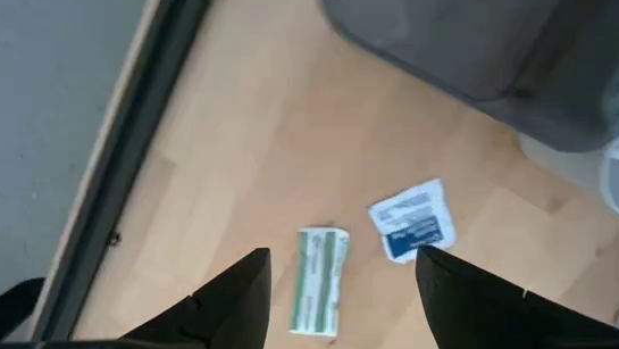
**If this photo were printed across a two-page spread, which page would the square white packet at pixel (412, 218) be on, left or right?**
Right.

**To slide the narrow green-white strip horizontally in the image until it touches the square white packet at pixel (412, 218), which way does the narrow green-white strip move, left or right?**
Right.

